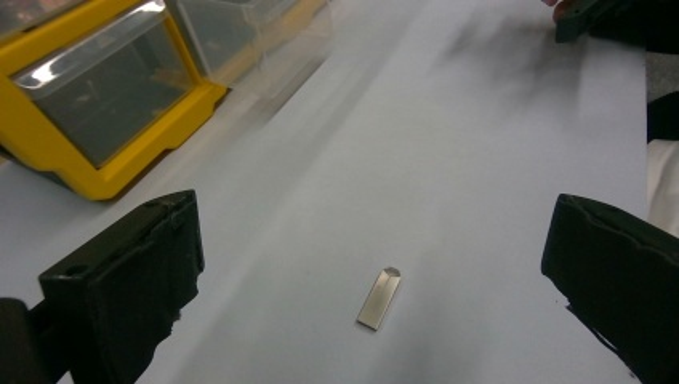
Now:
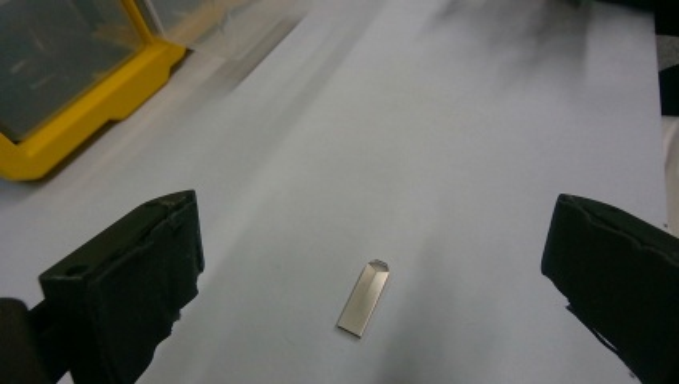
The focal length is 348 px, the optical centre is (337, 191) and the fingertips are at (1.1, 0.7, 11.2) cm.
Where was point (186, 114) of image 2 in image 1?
[228, 144]
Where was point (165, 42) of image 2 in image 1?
[211, 83]
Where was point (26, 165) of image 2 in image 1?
[103, 187]
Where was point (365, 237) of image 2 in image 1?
[380, 247]
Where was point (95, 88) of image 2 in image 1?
[155, 123]
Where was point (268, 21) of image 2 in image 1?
[298, 61]
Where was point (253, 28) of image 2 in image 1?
[285, 68]
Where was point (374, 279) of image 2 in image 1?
[388, 283]
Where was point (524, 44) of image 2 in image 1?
[524, 77]
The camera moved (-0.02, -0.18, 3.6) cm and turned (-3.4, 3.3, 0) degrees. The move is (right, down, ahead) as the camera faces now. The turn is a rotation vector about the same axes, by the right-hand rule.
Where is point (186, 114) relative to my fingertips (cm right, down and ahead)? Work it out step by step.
Match in image 1: (228, 144)
Lens distortion: small
With the camera's turn undone = (228, 144) rotated by (3.4, -3.3, 0) degrees = (204, 122)
Parallax in x = 204 - 186 = 18 px
Pixels from centre = 204 - 337 = -133 px
Depth = (focal length * move right - pixels from centre * move ahead) / parallax = (348 * (-0.02) - (-133) * 3.6) / 18 = (-6.96 - (-478.8)) / 18 = 471.84 / 18 = 26.2 cm
Right of the camera ~ -11.5 cm
Down from the camera ~ -5.9 cm
Offset = (right, down, depth) - fingertips = (-11.5, -5.9, 26.2) - (1.1, 0.7, 11.2) = (-12.6, -6.6, 15.0) cm
Between the fingers? no
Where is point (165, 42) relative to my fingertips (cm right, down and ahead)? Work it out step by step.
Match in image 1: (211, 83)
Lens distortion: small
With the camera's turn undone = (211, 83) rotated by (3.4, -3.3, 0) degrees = (185, 57)
Parallax in x = 185 - 165 = 20 px
Pixels from centre = 185 - 337 = -152 px
Depth = (focal length * move right - pixels from centre * move ahead) / parallax = (348 * (-0.02) - (-152) * 3.6) / 20 = (-6.96 - (-547.2)) / 20 = 540.24 / 20 = 27.0 cm
Right of the camera ~ -13.5 cm
Down from the camera ~ -11.7 cm
Offset = (right, down, depth) - fingertips = (-13.5, -11.7, 27.0) - (1.1, 0.7, 11.2) = (-14.6, -12.4, 15.8) cm
Between the fingers? no
